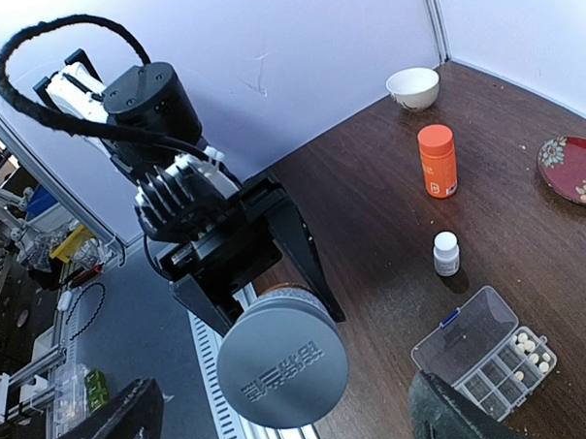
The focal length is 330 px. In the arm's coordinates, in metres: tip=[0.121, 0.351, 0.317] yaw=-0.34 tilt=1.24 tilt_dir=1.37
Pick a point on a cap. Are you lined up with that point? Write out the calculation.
Cap: at (282, 356)
Going straight down, the gripper lands at: (315, 414)
Offset right in the picture ≈ -0.006 m
Offset up in the picture ≈ 0.019 m
Picture right, in the arm's axes = (cos(yaw), sin(yaw)) = (cos(-0.34), sin(-0.34)) = (0.943, -0.333)
Picture up, in the arm's axes = (-sin(yaw), cos(yaw)) = (0.333, 0.943)
Move = offset right * picture right + offset up * picture up = -0.006 * (0.943, -0.333) + 0.019 * (0.333, 0.943) = (0.001, 0.020) m
Target = tip + move = (0.121, 0.351) + (0.001, 0.020) = (0.122, 0.371) m
Length of the move = sqrt(0.001^2 + 0.020^2) = 0.02002 m
Lined up (within 0.02 m)? 0.02002 >= 0.02, so no
